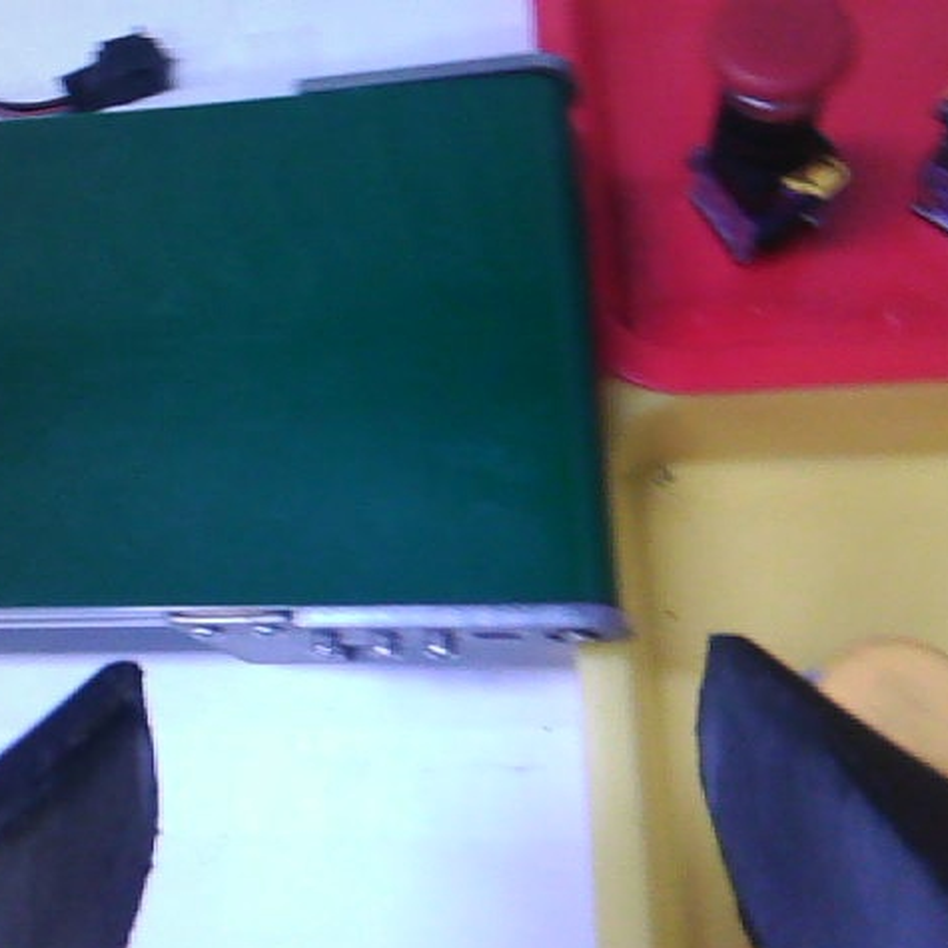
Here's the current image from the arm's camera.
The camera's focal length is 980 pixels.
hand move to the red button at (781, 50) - right 9.2cm, then up 7.9cm, then forward 18.2cm
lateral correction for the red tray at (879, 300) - right 14.1cm
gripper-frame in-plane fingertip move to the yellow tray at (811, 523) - right 11.4cm, then down 5.1cm
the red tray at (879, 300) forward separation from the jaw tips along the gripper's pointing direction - 21.0cm
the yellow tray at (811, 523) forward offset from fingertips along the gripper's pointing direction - 17.1cm
